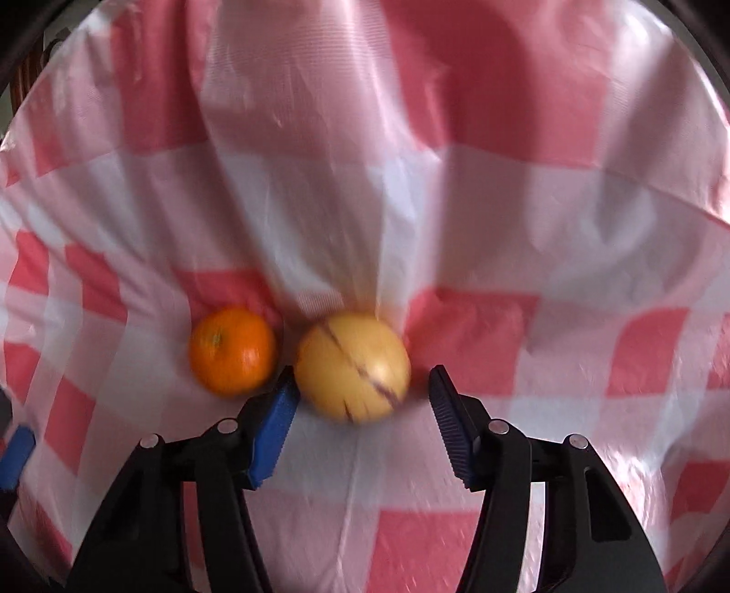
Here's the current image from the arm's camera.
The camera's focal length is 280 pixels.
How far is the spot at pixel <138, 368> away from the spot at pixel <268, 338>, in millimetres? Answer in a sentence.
The estimated distance from the spot at pixel <268, 338> to the spot at pixel <138, 368> is 95 millimetres.
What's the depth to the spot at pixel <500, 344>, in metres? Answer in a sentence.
Measured from the camera, the spot at pixel <500, 344> is 0.113 metres away.
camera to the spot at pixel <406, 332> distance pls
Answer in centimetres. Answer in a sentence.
The distance from the camera to the spot at pixel <406, 332> is 11.8 centimetres.
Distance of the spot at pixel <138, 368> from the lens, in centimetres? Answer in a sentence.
The spot at pixel <138, 368> appears at a camera distance of 11.9 centimetres.
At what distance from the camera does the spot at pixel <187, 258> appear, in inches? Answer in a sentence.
The depth of the spot at pixel <187, 258> is 3.9 inches.
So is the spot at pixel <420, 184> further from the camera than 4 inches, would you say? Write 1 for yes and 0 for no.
0
